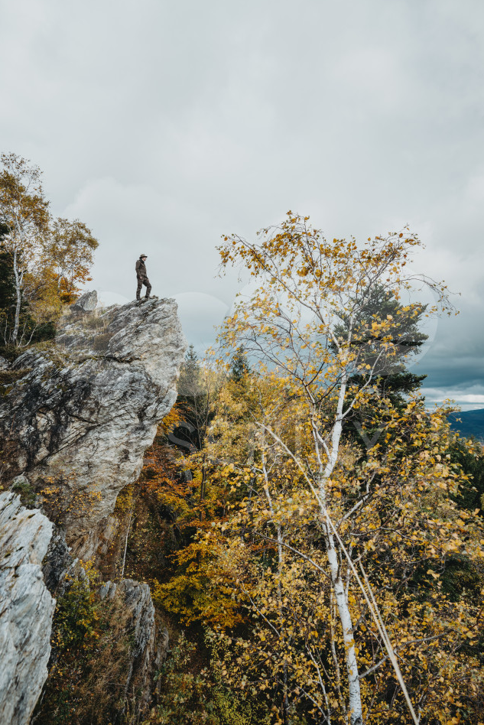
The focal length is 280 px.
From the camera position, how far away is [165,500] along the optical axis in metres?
15.7

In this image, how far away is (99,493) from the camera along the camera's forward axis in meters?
12.5

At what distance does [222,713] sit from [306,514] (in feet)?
38.8

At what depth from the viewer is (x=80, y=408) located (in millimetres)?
12633

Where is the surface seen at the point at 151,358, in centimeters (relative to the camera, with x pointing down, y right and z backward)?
(-22, -450, -1438)

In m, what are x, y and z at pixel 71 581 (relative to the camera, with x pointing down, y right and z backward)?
(7.64, -5.93, -10.02)

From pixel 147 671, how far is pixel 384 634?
13.0 m

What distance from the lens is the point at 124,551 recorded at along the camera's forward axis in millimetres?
14573

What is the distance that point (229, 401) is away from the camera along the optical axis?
18.8m

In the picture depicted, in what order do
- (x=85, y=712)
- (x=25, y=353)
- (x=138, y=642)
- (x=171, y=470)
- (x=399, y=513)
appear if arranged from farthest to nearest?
(x=171, y=470), (x=25, y=353), (x=138, y=642), (x=85, y=712), (x=399, y=513)

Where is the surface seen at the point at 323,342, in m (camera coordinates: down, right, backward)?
(-0.45, 1.89, -6.57)

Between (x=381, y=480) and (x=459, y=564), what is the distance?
705 inches

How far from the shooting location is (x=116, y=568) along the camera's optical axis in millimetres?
13603

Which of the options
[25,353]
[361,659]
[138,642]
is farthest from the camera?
[25,353]

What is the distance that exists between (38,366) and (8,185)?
12.2 m

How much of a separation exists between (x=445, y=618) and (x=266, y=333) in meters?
6.33

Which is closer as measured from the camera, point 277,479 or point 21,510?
point 277,479

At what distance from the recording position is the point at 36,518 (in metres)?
8.80

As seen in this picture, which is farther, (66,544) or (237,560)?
(66,544)

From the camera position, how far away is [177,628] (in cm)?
1384

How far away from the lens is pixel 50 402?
12.6m

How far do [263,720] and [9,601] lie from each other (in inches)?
398

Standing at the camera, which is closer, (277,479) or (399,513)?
(399,513)
